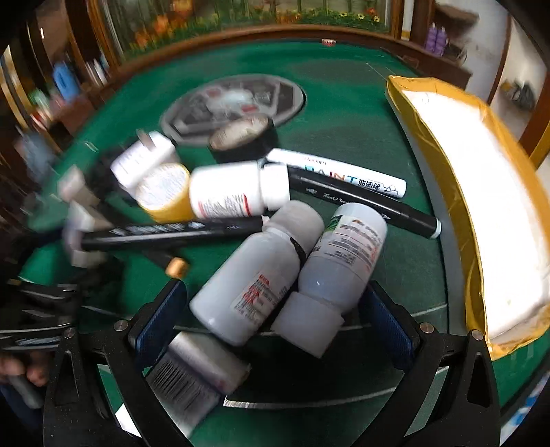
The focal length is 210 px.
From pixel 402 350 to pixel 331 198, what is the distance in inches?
4.36

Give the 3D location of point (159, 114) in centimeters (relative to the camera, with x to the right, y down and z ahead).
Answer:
(-18.1, -17.8, 27.1)

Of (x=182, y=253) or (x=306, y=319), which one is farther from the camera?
(x=182, y=253)

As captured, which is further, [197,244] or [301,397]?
[197,244]

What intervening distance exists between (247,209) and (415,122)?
0.170 meters

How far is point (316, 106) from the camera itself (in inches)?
8.96

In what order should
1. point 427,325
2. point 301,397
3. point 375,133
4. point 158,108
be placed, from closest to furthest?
1. point 427,325
2. point 301,397
3. point 375,133
4. point 158,108

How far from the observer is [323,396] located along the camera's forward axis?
8.7cm

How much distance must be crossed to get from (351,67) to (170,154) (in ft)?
1.258

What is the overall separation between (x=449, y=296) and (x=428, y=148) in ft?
0.375

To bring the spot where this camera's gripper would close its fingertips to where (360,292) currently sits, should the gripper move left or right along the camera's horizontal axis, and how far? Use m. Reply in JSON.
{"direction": "right", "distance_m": 0.041}

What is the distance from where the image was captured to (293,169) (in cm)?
15.4

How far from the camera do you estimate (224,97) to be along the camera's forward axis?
0.259 meters

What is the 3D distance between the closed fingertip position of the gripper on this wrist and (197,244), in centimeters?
6.0

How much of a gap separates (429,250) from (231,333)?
14.1 cm

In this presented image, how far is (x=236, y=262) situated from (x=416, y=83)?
0.308 m

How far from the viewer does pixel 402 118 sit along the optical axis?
17.4 cm

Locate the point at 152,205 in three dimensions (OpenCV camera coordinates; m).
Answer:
(-0.080, -0.013, 0.125)

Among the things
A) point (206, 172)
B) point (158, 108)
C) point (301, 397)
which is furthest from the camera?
point (158, 108)

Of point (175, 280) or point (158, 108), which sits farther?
point (158, 108)

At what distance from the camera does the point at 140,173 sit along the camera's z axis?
0.441ft

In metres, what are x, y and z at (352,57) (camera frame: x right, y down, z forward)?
(0.188, -0.394, 0.356)

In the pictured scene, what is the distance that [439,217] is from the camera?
122mm

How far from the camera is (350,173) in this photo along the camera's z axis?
0.150 metres

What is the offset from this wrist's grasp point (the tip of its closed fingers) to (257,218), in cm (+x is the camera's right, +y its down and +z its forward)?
(-1.0, -4.1, 0.2)

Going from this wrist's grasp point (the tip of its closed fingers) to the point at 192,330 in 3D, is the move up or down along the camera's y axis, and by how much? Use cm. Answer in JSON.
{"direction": "down", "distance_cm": 2.7}

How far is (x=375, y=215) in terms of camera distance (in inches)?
4.26
